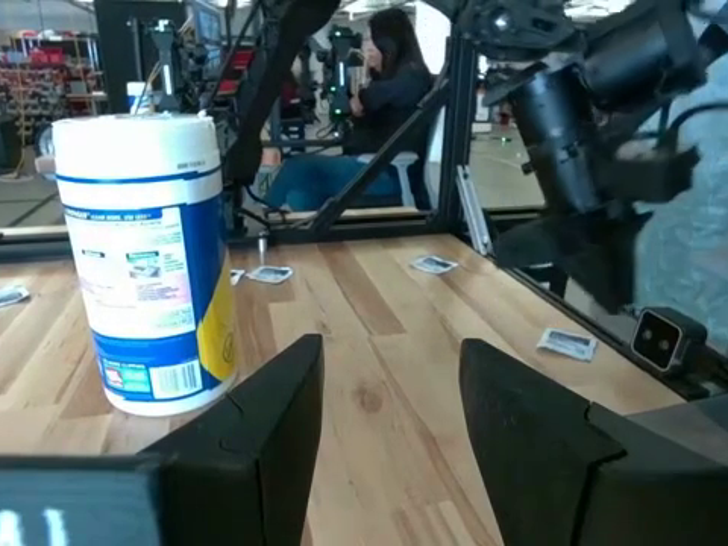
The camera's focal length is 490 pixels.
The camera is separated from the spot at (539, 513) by 7.4 cm.
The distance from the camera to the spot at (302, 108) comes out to 207.8 cm.
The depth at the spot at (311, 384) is 8.5 cm.
